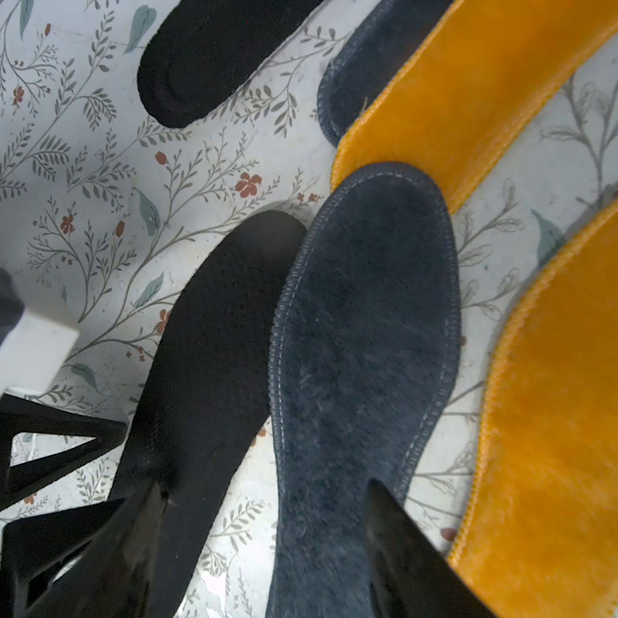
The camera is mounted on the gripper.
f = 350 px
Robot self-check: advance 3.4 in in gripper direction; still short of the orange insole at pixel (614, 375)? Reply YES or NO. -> NO.
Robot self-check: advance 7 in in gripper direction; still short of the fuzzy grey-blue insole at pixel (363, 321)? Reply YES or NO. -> NO.
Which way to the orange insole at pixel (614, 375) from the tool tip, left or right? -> I'm going with right.
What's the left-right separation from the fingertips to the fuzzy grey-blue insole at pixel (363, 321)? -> Around 1.8 in to the right.
